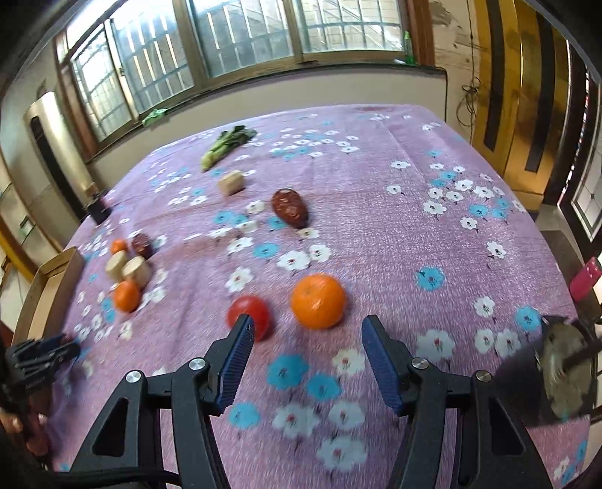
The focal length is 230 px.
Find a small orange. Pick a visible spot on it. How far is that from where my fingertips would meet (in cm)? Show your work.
Where the fingertips would meet: pixel (308, 323), depth: about 12.9 cm
Small orange: pixel (318, 296), depth: about 13.9 cm
Forward = object depth - fingertip depth = 13.9 - 12.9 = 1.0 cm
Right of the fingertips: about 0.6 cm
Down from the fingertips: about -1.4 cm
Total distance = sqrt(forward^2 + right^2 + down^2) = sqrt(1.0^2 + 0.6^2 + (-1.4)^2) = 1.8 cm
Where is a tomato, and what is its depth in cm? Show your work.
Position in the image: (247, 304)
Edge pixels: (230, 305), (269, 325)
Span in pixels = sqrt((269 - 230)^2 + (325 - 305)^2) = 44 px
True span: about 2.9 cm
Depth = focal length * true span / span in pixels = 230 * 2.9 / 44 = 15.2 cm
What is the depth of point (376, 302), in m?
0.159
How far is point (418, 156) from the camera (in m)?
0.285
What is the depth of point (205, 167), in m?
0.369
